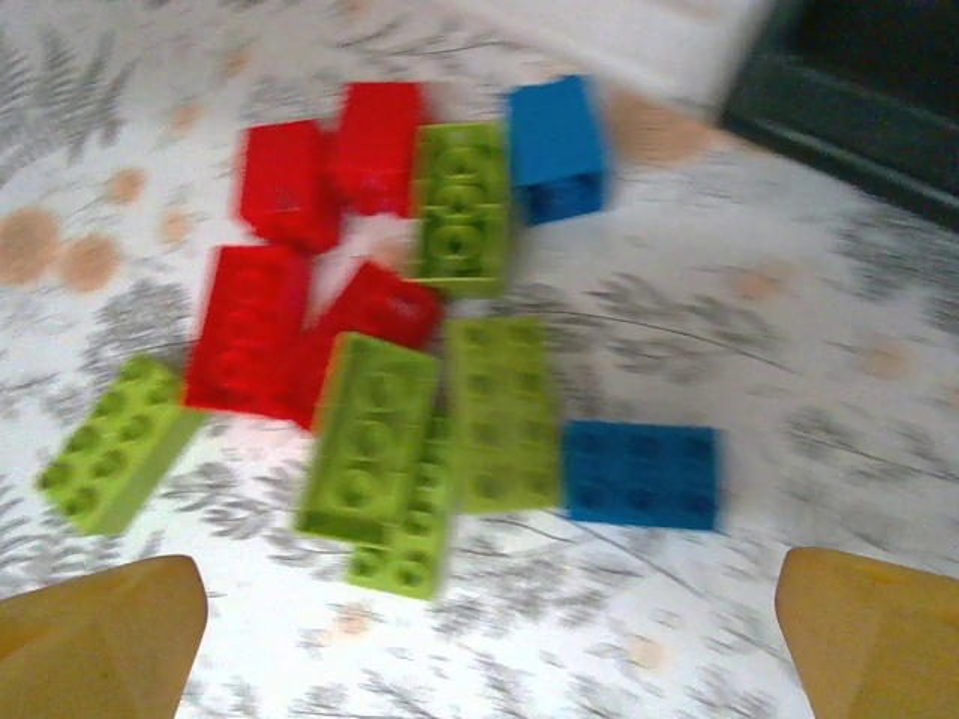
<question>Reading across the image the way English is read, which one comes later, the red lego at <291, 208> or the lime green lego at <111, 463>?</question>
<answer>the red lego</answer>
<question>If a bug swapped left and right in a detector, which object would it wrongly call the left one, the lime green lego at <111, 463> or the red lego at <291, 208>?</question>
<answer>the red lego</answer>
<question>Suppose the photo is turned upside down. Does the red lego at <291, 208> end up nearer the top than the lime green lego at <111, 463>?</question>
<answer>no</answer>
